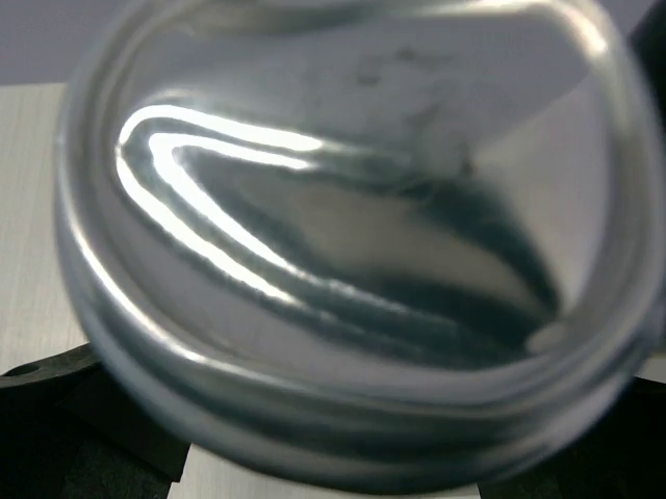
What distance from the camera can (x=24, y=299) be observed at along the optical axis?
0.46m

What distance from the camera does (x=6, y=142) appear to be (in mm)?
533

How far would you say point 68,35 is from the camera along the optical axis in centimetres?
43.9

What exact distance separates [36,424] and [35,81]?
1.978 feet

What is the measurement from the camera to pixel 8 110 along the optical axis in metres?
0.53

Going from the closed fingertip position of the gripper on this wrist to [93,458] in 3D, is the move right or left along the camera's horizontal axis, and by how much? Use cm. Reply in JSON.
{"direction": "left", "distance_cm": 4.2}

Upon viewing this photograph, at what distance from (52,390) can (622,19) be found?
1.807 feet

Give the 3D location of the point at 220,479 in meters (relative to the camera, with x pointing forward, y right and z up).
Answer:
(0.449, -0.135, -0.258)

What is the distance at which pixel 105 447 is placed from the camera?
80 millimetres

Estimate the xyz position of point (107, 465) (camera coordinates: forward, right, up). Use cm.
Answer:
(8.1, -4.7, -4.4)

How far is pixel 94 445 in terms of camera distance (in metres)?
0.08

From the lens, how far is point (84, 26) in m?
0.43

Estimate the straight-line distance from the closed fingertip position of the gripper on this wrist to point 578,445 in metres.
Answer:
0.10

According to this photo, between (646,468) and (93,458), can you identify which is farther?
(93,458)

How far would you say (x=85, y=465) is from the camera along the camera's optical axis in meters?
0.08

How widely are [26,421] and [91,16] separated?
1.599 feet

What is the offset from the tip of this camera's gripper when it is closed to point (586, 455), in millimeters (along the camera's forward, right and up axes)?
(-91, 41, -12)

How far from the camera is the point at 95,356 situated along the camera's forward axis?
0.09 meters

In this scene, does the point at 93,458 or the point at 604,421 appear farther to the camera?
the point at 93,458

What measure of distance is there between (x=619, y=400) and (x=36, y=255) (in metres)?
0.59

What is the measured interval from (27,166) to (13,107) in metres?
0.08

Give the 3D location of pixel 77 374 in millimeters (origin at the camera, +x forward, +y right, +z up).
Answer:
(73, -48, -23)
